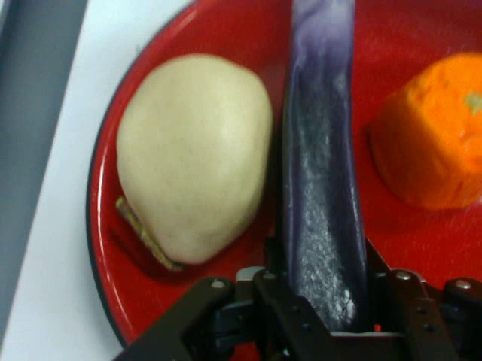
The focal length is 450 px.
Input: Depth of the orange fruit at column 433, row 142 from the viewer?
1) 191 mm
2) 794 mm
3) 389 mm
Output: 1
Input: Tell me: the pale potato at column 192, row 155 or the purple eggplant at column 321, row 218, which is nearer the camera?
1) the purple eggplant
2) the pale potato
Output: 1
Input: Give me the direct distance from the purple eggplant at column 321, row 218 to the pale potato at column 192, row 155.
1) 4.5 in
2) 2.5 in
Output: 2
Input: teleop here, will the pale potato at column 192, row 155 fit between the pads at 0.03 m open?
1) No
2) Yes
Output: 1
